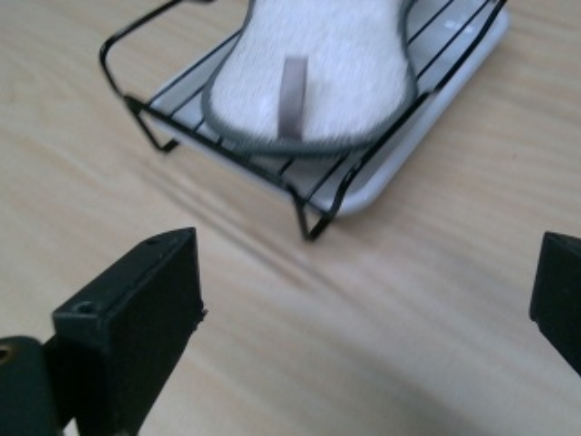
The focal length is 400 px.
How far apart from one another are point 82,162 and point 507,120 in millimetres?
241

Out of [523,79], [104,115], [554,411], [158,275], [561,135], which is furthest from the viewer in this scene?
[104,115]

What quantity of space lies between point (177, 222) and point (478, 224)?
0.482 ft

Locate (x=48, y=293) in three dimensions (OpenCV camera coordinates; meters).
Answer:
(-0.112, 0.035, 0.194)

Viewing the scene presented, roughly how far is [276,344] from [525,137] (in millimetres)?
166

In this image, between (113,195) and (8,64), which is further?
(8,64)

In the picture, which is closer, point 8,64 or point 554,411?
point 554,411

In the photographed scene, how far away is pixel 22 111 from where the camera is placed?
0.884 ft

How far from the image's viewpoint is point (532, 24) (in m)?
0.247

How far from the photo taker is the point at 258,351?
6.41 inches

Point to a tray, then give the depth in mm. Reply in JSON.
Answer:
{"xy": [394, 155], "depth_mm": 172}

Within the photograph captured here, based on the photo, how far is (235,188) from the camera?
211mm

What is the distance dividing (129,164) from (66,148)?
4.6 cm

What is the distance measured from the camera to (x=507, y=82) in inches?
8.76

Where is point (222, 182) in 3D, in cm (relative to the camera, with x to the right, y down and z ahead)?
(-3.5, -1.9, 21.4)

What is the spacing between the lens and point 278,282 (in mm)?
178

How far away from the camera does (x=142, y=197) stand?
0.710 ft

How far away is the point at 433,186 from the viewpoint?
19.2 cm
